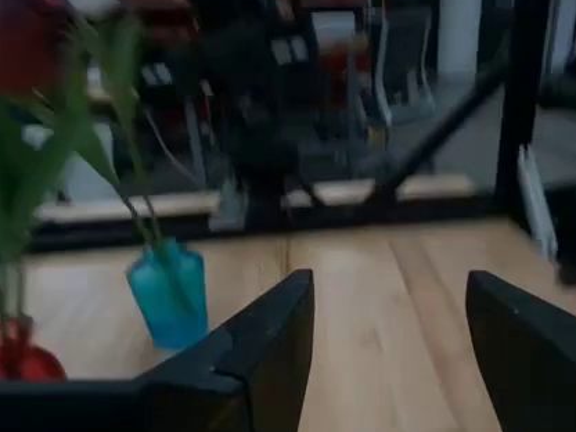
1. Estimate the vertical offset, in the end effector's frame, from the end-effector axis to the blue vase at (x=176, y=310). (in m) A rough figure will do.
0.16 m down.
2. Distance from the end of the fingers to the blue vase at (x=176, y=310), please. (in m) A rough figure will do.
~0.34 m.
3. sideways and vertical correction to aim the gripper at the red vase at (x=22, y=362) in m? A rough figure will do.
0.23 m to the left, 0.14 m down.
